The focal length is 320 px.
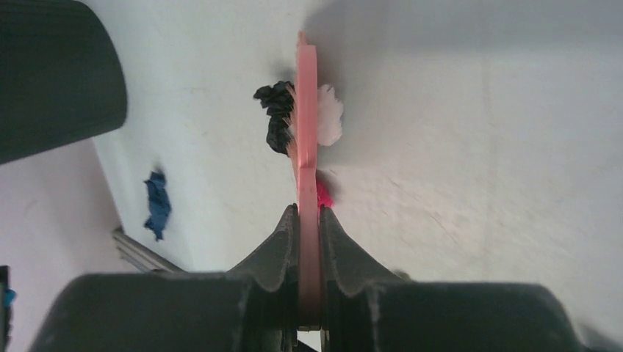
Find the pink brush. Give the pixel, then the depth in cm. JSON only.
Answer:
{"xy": [307, 139], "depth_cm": 15.5}

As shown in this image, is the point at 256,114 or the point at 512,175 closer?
the point at 512,175

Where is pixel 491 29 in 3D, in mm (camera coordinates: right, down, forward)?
(95, -78, 167)

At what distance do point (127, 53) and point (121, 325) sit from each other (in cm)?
46.8

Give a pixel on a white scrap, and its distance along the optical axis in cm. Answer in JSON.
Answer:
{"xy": [330, 114], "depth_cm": 22.4}

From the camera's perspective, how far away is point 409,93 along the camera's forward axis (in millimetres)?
205

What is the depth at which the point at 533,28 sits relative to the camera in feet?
0.51

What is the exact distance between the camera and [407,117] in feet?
0.70

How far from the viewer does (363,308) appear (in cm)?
4.3

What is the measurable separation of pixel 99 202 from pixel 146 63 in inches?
18.09

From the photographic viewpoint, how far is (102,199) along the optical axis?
0.70 meters

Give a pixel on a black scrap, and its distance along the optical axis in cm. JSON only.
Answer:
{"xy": [275, 116], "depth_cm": 25.3}

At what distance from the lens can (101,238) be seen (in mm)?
716

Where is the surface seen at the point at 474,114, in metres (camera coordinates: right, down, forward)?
(0.095, -0.036, 0.187)

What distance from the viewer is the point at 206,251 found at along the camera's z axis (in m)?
0.47

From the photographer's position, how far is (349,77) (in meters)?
0.23

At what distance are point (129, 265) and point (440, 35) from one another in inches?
31.91

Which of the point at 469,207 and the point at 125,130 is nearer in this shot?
the point at 469,207

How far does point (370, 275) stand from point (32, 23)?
0.48 metres
